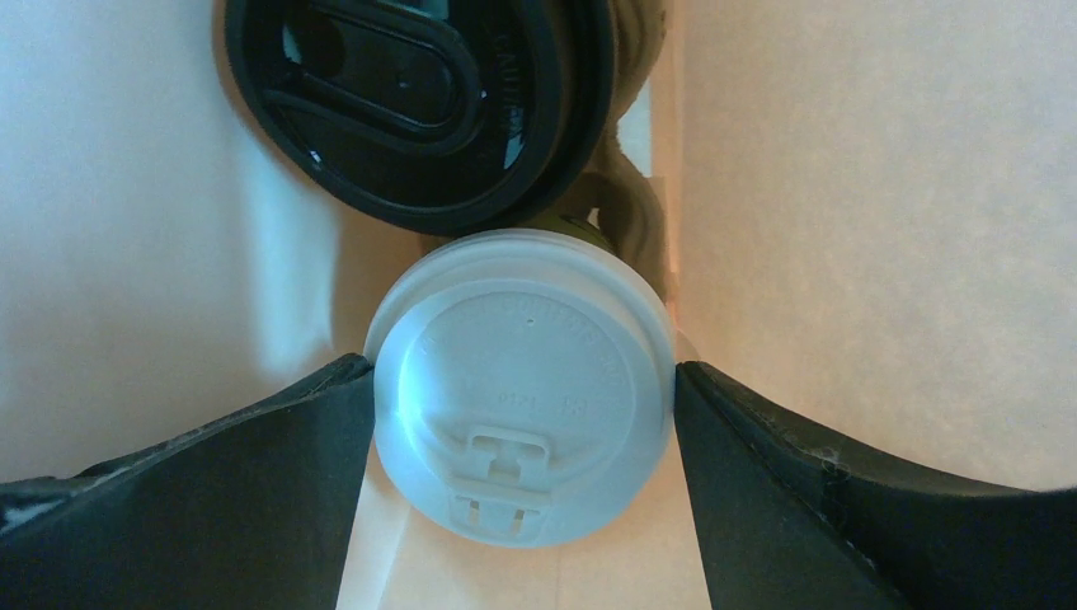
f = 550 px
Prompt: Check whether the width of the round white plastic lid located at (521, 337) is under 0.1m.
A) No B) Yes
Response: B)

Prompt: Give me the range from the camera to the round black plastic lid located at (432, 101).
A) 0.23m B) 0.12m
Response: B)

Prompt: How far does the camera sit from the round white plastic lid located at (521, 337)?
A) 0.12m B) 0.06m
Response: A)

